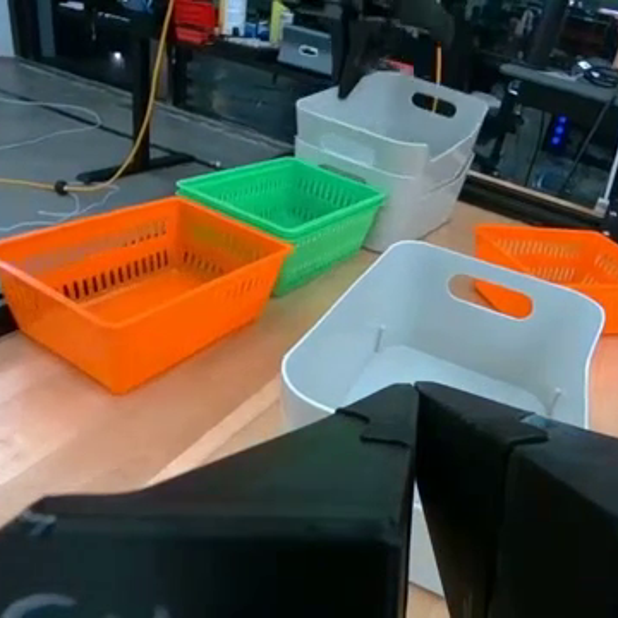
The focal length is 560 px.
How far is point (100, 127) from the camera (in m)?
3.244
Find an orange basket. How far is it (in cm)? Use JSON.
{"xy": [131, 284], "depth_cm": 43.0}
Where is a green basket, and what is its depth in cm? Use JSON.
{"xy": [296, 199], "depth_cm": 56.4}
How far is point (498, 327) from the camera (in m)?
0.385
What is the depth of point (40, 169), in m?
2.632
